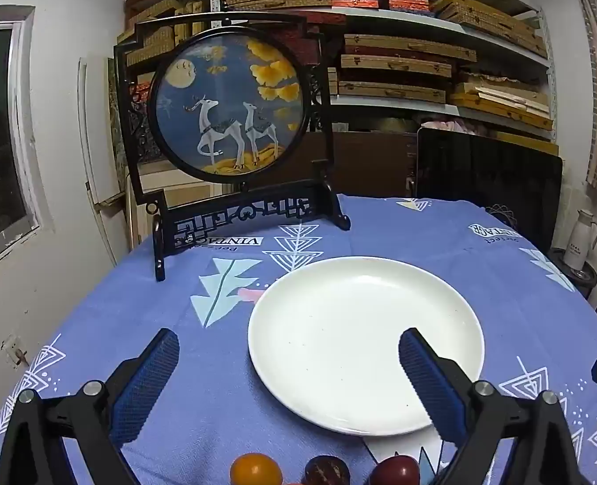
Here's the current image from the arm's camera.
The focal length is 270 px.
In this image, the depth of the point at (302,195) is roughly 57 cm.
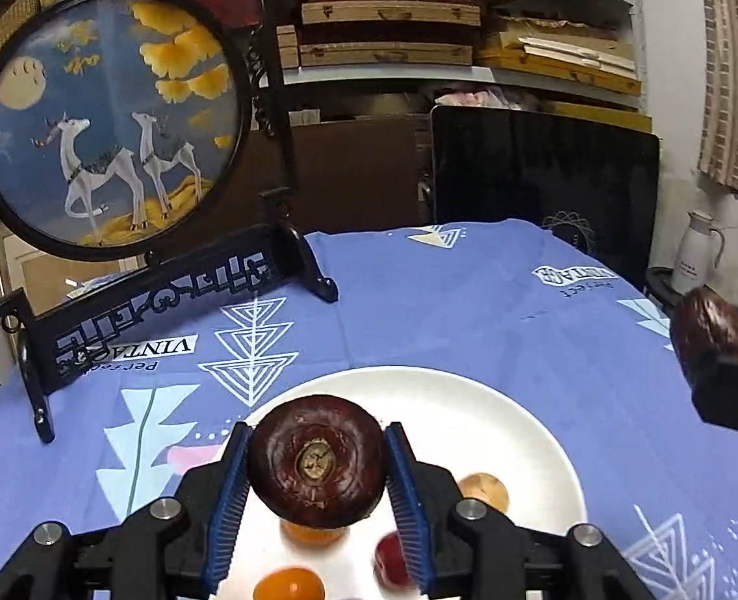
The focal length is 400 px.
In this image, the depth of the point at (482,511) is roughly 7 cm.
